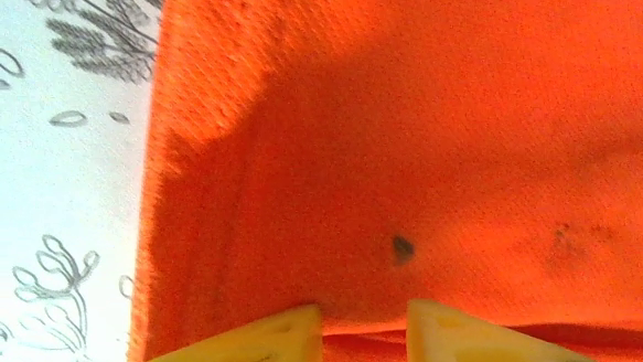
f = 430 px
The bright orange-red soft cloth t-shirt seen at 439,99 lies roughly 2 inches from the fingertips.
